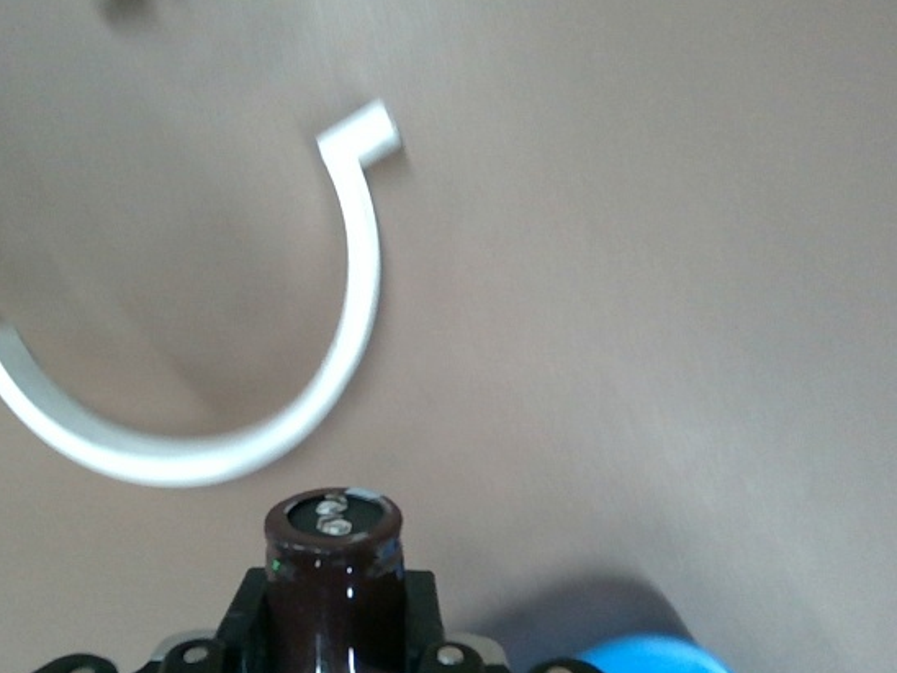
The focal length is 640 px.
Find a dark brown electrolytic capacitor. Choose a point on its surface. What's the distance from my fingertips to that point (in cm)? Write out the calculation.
Where the fingertips would meet: pixel (338, 628), depth ~ 16.4 cm
Dark brown electrolytic capacitor: pixel (334, 549), depth ~ 12.4 cm
Forward = object depth - fingertip depth = 12.4 - 16.4 = -4.0 cm
Right of the fingertips ~ 0.2 cm
Down from the fingertips ~ -3.1 cm
Straight-line distance = sqrt(forward**2 + right**2 + down**2) = sqrt((-4.0)**2 + 0.2**2 + (-3.1)**2) = 5.1 cm
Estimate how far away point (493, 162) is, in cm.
23.1
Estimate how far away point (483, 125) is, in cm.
22.8
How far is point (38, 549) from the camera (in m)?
0.285
